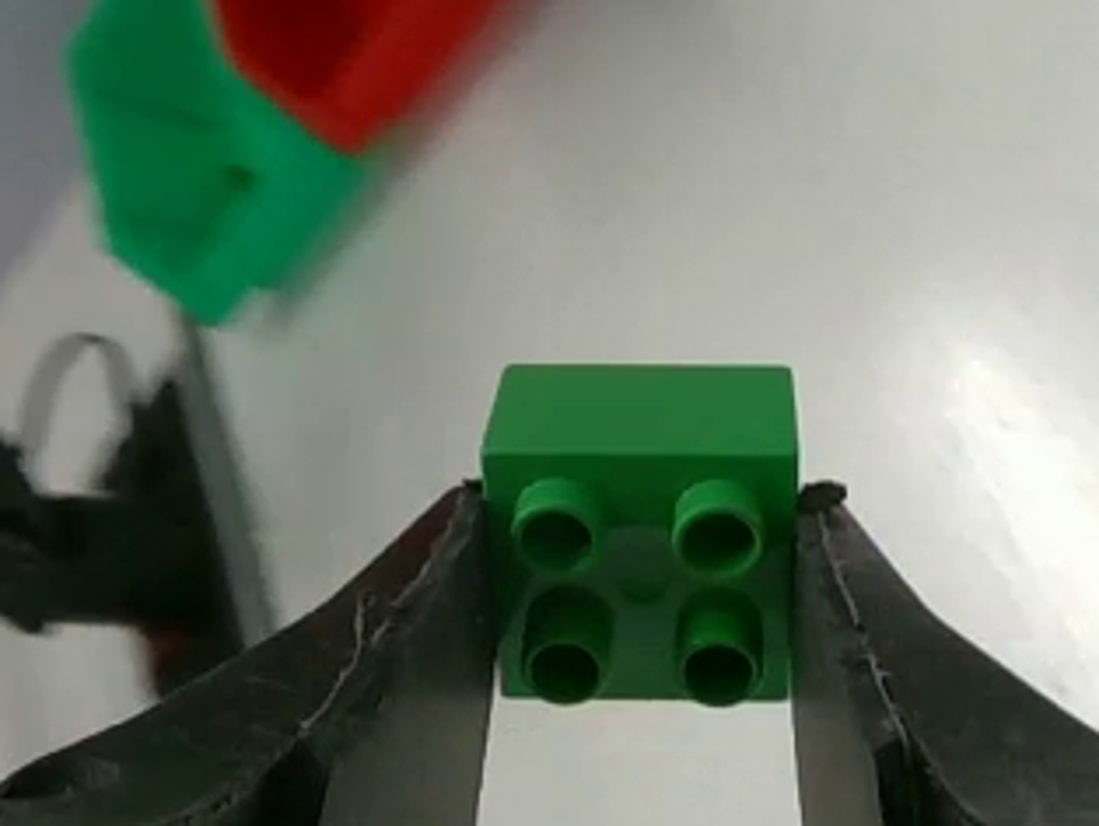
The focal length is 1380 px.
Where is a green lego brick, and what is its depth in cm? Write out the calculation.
Location: (638, 481)
Opposite edges: (636, 696), (642, 367)
Apparent size = sqrt((642 - 636)^2 + (696 - 367)^2) = 329 px
Actual size: about 3.5 cm
Depth = focal length * actual size / apparent size = 1380 * 3.5 / 329 = 14.7 cm
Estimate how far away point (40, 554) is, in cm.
60.8
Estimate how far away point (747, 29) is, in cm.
49.3
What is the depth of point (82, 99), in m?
0.693
